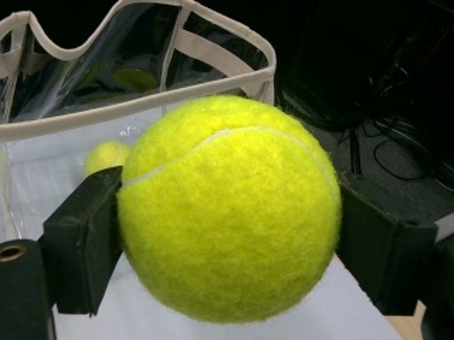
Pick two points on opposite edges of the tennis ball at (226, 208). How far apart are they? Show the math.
Physical span ~ 6.0 cm
Opposite edges: (118, 208), (339, 208)
Span in pixels = 339 - 118 = 221 px
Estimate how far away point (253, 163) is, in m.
0.072
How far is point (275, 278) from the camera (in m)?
0.074
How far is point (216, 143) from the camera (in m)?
0.073
